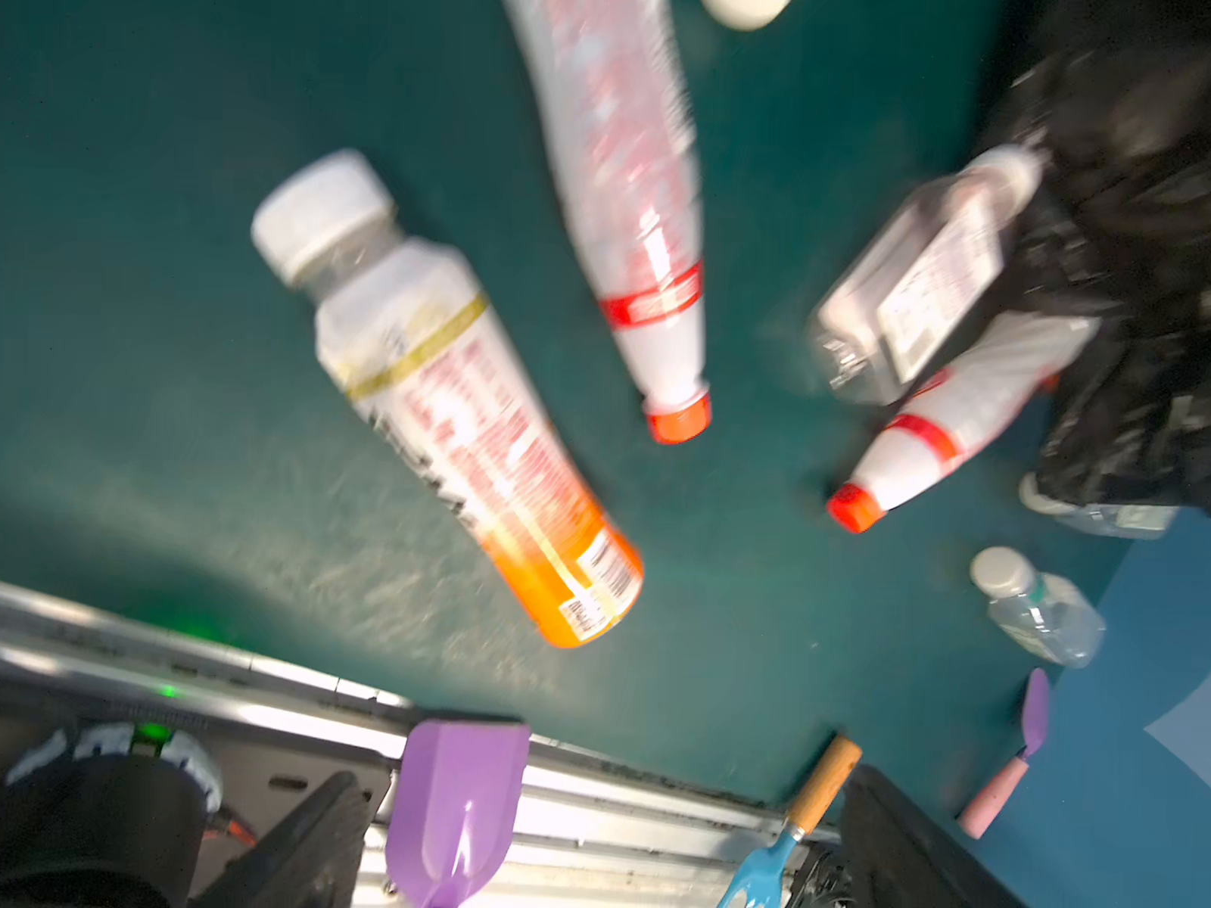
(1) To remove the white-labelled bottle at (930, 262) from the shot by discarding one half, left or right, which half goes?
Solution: right
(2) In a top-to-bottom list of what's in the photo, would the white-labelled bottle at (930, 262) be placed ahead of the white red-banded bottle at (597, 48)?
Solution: no
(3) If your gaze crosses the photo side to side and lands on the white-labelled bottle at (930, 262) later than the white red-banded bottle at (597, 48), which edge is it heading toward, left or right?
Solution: right
